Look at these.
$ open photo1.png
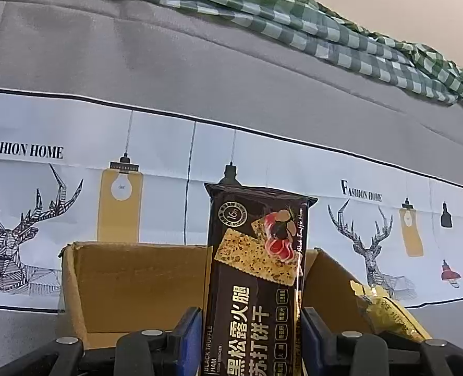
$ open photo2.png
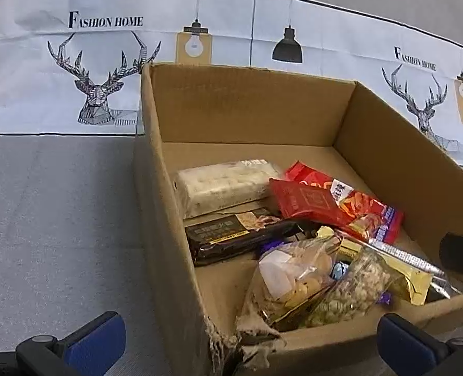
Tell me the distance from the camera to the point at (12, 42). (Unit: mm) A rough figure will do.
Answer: About 541 mm.
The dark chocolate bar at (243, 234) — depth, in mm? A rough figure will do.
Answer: About 329 mm.
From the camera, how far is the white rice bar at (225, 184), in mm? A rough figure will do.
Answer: About 375 mm.
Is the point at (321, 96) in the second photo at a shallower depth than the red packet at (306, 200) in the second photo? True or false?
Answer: False.
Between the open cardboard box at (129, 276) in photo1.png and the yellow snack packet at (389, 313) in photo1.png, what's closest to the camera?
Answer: The yellow snack packet.
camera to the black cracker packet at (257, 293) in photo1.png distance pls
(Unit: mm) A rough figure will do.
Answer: About 148 mm.
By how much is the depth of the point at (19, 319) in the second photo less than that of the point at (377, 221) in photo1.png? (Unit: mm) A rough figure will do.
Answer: 482 mm.
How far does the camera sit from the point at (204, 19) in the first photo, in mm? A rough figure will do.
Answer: About 569 mm.
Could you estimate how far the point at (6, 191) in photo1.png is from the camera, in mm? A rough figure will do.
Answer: About 462 mm.
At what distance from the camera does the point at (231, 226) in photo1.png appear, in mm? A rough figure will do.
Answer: About 164 mm.
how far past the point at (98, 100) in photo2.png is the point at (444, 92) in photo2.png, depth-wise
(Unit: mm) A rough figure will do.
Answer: About 163 mm.
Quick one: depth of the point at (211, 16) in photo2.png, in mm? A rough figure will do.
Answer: About 620 mm.
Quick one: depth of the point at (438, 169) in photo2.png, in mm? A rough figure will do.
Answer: About 365 mm.
